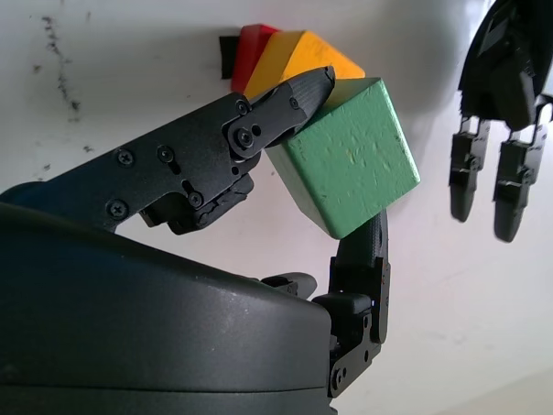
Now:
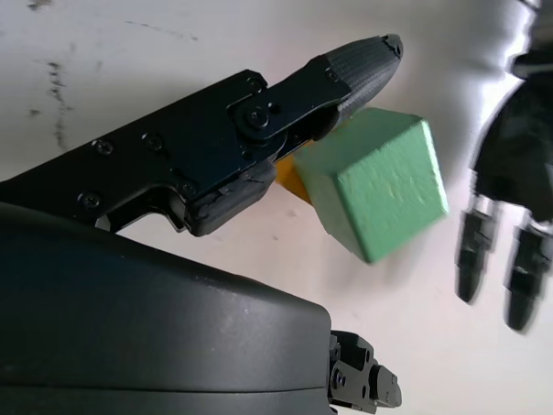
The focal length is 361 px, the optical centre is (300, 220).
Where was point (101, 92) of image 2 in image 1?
[95, 43]
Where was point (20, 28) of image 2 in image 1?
out of view
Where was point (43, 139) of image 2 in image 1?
[50, 94]
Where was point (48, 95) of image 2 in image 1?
[48, 50]
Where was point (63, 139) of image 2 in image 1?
[67, 92]
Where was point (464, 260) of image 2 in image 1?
[455, 181]
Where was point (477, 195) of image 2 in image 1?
[466, 115]
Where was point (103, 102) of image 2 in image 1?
[99, 52]
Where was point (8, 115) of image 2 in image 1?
[15, 73]
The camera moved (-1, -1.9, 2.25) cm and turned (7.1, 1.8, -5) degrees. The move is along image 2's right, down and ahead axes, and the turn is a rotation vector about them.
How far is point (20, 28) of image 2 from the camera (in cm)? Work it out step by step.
In image 1: out of view, so can't triangulate
Depth ≈ 19.2 cm
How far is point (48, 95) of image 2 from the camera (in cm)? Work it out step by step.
In image 1: (48, 50)
Lens distortion: small
Corrected for the turn = (48, 50) rotated by (-7.1, -1.8, 5) degrees = (58, 78)
Disparity in y = 78 − 95 = -17 px
Pixels from centre = 78 − 220 = -142 px
Depth = (focal length × move down − pixels from centre × move ahead) ÷ disparity = (361 × (-1.9) − (-142) × 2.25) ÷ (-17) = (-685.9 − (-319.5)) ÷ (-17) = -366.4 ÷ (-17) = 21.6 cm
